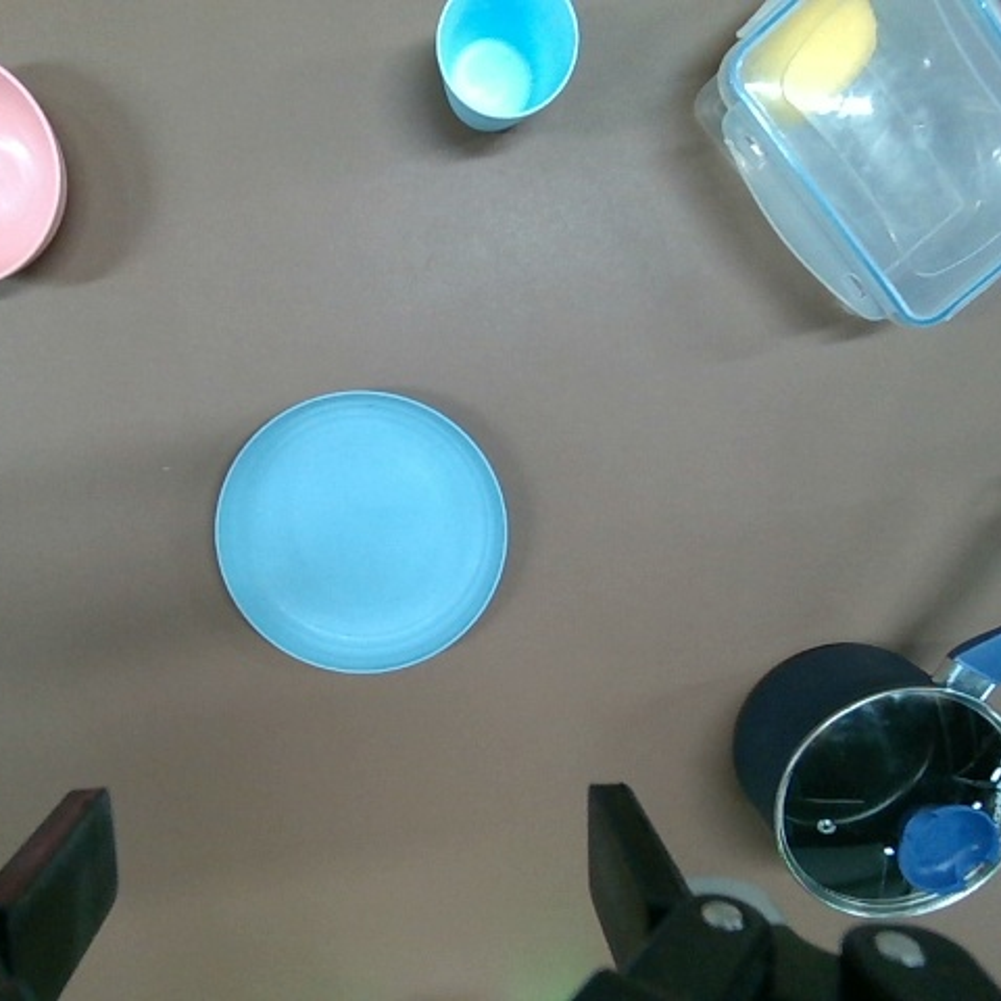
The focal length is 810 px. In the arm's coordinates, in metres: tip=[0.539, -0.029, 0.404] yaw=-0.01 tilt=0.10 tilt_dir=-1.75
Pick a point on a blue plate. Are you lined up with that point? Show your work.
Blue plate: pixel (363, 526)
Where the gripper would land: (396, 463)
Gap right in the picture ≈ -0.024 m
Gap up in the picture ≈ -0.045 m
Picture right, in the arm's axes = (cos(yaw), sin(yaw)) = (cos(-0.01), sin(-0.01)) = (1.000, -0.010)
Picture up, in the arm's axes = (-sin(yaw), cos(yaw)) = (0.010, 1.000)
Move = gap right × picture right + gap up × picture up = -0.024 × (1.000, -0.010) + (-0.045) × (0.010, 1.000) = (-0.024, -0.045) m
New position = tip + move = (0.539, -0.029) + (-0.024, -0.045) = (0.515, -0.074) m
Distance to move = √((-0.024)² + (-0.045)²) = 0.051 m
Lined up (within 0.02 m)? 0.051 ≥ 0.02, so no
